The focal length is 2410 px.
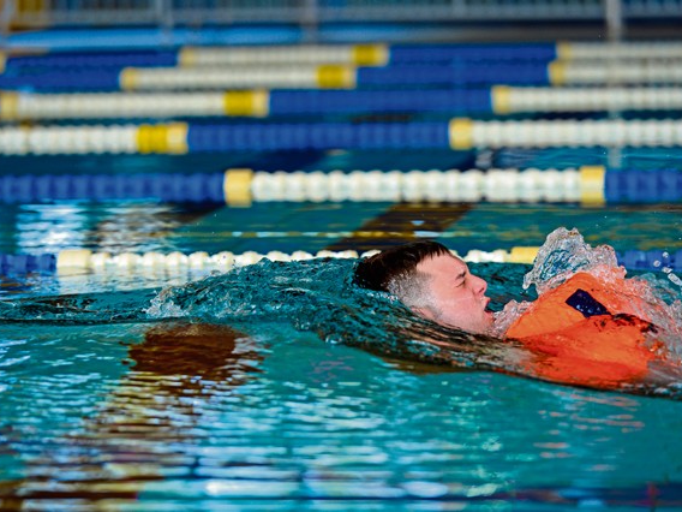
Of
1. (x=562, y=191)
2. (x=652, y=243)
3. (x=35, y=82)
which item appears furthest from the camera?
(x=35, y=82)

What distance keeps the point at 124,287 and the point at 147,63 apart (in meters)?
9.23

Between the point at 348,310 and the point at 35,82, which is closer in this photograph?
the point at 348,310

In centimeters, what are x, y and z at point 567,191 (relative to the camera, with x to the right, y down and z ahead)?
(91, -26, 968)

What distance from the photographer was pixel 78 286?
741 cm

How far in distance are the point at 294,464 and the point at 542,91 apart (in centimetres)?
945

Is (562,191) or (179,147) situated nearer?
(562,191)

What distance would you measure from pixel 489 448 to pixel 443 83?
1059cm

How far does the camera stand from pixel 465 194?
9861 mm

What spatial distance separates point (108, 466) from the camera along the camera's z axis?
4221 millimetres

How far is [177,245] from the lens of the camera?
8.49 metres

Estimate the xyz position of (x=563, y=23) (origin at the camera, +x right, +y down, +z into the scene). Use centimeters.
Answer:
(178, -186, 1931)

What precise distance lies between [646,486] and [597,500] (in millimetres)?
142

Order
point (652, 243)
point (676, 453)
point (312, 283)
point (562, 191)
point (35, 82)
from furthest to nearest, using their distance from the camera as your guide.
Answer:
point (35, 82) → point (562, 191) → point (652, 243) → point (312, 283) → point (676, 453)

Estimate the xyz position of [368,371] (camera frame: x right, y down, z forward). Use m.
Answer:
(0.06, 0.25, 5.13)

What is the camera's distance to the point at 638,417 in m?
4.59

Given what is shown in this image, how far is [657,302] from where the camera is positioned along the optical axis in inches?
228

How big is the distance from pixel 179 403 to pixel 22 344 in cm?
94

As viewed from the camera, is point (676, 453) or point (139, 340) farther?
point (139, 340)

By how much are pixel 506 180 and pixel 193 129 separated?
268 centimetres

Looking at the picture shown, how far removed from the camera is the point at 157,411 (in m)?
4.74

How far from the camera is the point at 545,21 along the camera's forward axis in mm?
19456

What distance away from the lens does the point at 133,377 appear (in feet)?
16.9
